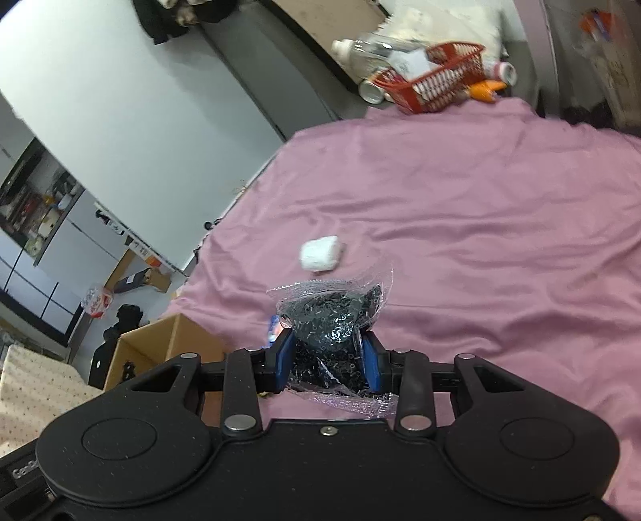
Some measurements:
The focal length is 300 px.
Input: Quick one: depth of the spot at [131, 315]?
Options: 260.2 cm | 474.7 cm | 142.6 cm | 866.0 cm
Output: 142.6 cm
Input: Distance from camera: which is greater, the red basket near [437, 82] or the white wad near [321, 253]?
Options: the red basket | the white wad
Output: the red basket
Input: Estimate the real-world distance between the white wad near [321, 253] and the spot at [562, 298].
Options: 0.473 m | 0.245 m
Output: 0.245 m
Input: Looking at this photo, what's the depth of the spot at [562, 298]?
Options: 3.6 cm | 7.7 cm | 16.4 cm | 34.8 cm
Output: 16.4 cm
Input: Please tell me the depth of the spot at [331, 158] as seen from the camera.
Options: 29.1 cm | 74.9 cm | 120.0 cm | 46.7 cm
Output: 46.7 cm
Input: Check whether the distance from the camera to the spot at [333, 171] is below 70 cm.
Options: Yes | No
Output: Yes
